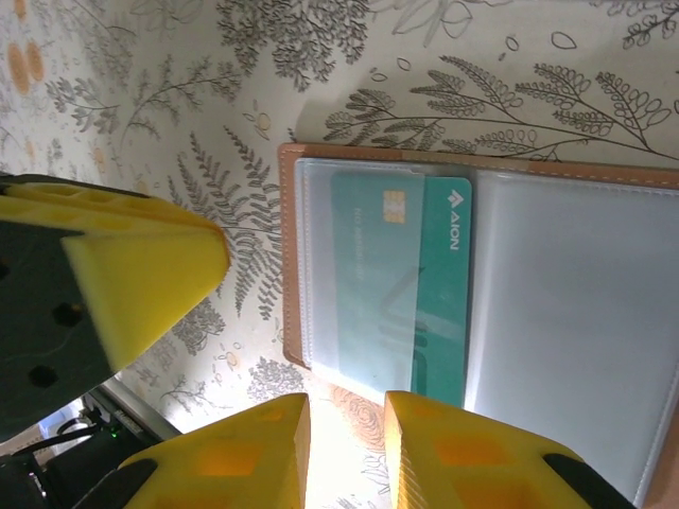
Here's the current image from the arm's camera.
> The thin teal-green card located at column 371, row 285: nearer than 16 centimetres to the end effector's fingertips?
Yes
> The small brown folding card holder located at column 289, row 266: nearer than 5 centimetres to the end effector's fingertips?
No
